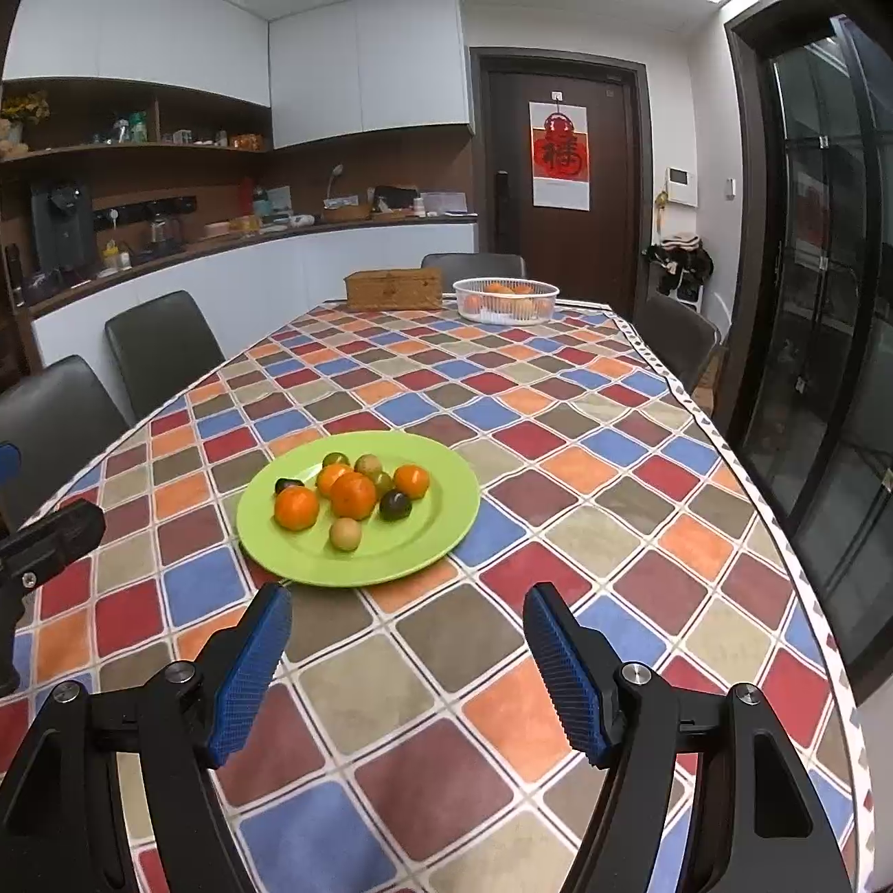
In this photo, the way the fruit located at (296,507) must go, left or right, to reach the white basket located at (479,305) is right.
The position of the brown box located at (376,290), relative to the white basket located at (479,305) in the camera's left/right, up/down and forward/back directions, is 24.5 centimeters to the left, 10.7 centimeters up and 15.5 centimeters forward.
toward the fruit located at (296,507), the camera-relative depth direction for the brown box located at (376,290): closer
the green plate located at (395,550) is the destination; in depth from the camera, the brown box located at (376,290) goes closer
